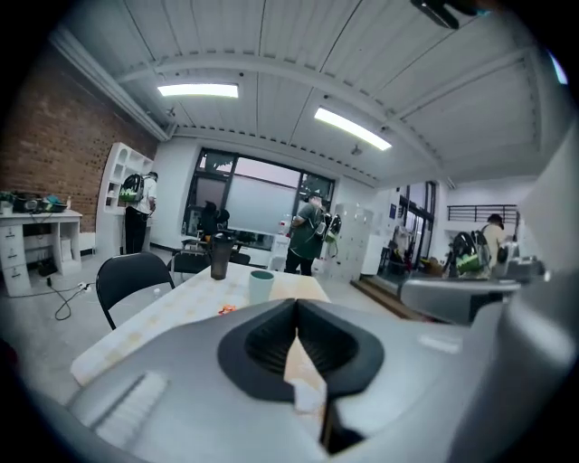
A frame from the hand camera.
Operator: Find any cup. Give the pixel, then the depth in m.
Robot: (261, 286), 0.38 meters
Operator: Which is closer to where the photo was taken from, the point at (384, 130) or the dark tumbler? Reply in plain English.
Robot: The dark tumbler, by the look of it.
